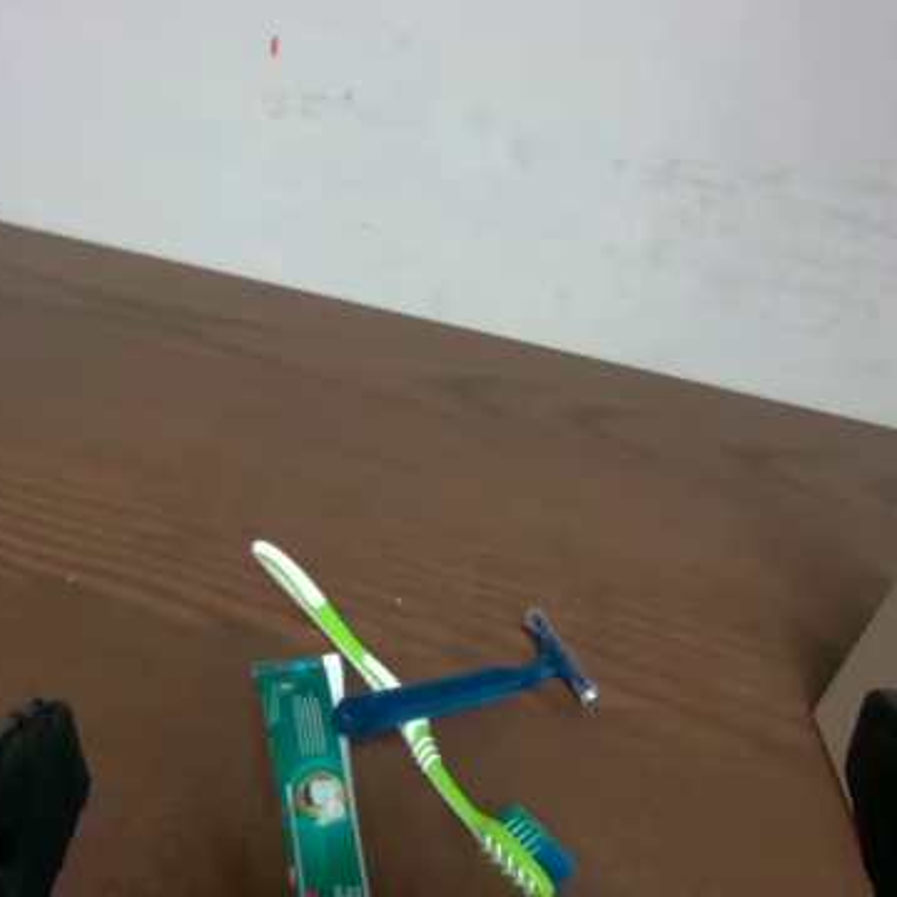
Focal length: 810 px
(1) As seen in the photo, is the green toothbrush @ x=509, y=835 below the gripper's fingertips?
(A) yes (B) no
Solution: (A)
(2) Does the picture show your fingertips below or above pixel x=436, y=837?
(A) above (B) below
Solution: (A)
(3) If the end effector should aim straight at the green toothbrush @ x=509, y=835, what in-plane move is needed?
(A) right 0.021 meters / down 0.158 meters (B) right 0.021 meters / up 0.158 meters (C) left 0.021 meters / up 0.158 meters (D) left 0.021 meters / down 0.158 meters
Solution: (A)
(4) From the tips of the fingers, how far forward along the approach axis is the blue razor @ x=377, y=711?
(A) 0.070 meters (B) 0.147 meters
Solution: (B)
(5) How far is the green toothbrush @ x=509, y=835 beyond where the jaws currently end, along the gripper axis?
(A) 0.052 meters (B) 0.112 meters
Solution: (B)
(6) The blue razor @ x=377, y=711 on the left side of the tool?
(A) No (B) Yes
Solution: (B)
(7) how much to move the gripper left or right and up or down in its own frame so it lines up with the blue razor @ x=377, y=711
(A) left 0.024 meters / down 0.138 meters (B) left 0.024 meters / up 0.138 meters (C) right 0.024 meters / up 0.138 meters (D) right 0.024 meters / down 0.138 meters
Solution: (A)
